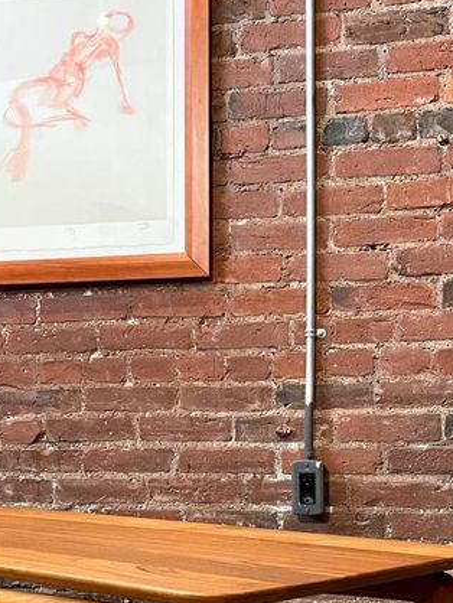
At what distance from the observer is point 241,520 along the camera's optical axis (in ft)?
8.46

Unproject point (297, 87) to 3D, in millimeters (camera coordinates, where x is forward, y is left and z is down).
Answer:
(2664, -172, -525)

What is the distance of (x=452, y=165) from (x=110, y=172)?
2.81 ft

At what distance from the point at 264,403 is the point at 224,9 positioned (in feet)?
3.29

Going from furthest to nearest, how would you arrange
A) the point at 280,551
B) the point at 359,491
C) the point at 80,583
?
the point at 359,491 → the point at 280,551 → the point at 80,583

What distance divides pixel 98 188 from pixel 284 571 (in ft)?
5.10

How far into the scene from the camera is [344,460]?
255 cm

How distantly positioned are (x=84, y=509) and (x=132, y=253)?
70 cm

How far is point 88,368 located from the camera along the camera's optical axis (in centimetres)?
271

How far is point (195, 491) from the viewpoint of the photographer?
261cm

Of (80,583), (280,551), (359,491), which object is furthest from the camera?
(359,491)

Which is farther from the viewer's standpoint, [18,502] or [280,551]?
[18,502]

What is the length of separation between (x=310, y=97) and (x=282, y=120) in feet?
0.29

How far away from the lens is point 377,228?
260cm

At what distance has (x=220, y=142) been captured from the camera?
269cm

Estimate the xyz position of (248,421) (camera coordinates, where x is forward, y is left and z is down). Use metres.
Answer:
(2.61, -0.06, 0.31)

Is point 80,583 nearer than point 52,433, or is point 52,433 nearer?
point 80,583

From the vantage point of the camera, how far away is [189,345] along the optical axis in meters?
2.66

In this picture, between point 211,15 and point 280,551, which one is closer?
point 280,551

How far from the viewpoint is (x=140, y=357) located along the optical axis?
8.81 feet

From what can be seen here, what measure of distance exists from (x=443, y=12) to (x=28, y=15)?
1.07 metres

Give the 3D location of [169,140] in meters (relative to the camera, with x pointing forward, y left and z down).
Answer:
(2.69, 0.15, -0.41)

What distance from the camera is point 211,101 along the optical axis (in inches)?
106
